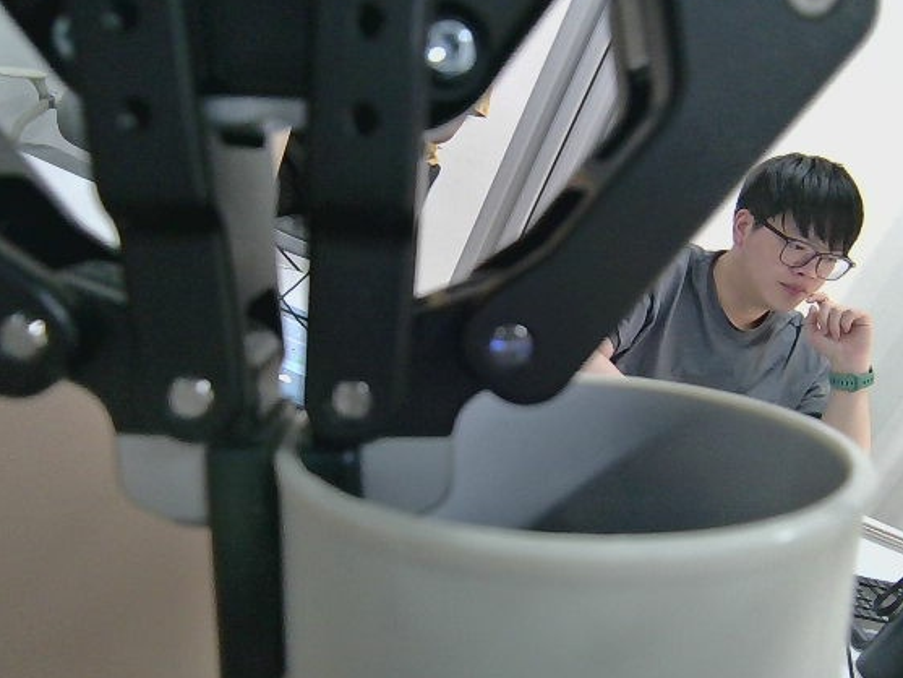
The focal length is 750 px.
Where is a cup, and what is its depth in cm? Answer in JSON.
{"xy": [605, 571], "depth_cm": 8.1}
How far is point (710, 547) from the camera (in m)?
0.083
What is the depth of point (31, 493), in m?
0.460
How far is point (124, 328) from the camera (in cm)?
9.7
